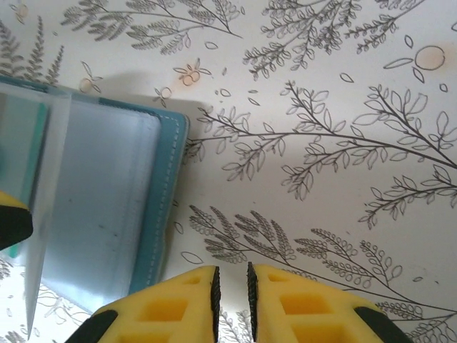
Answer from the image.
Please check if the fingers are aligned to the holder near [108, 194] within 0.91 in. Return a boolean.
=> false
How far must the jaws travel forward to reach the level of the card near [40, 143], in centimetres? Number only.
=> 6.8
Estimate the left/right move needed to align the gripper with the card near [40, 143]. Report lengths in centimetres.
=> left 10.0
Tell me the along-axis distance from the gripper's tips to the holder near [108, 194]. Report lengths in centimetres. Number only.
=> 4.2
